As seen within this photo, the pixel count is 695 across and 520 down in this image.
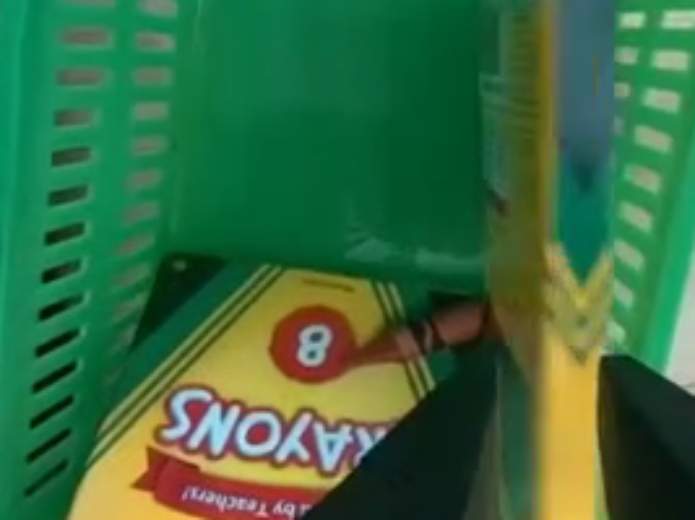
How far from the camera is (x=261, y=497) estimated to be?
157 millimetres

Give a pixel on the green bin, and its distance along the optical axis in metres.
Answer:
(89, 154), 0.157 metres

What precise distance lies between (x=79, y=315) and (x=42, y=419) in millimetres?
19

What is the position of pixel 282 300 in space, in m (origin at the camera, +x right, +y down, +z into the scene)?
(-0.013, 0.008, 0.180)

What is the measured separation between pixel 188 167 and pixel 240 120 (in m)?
0.016

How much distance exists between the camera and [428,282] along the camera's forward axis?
188 mm

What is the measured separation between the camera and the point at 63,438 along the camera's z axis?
168 mm

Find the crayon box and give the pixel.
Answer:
[550, 258]

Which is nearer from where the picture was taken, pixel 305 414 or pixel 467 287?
pixel 305 414

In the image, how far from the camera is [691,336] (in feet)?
0.601

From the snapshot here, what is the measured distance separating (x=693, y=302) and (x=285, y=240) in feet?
0.305

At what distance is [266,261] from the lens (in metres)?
0.194

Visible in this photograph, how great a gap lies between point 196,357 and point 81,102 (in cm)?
5.3

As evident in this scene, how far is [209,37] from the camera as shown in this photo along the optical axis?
0.183 metres

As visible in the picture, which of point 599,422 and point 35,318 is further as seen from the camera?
point 35,318

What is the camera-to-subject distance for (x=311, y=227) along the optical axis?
0.625 ft

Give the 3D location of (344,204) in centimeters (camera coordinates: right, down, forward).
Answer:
(0.0, -1.2, 18.8)

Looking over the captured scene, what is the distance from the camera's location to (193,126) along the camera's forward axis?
18.8 centimetres

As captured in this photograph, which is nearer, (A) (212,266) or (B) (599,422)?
(B) (599,422)
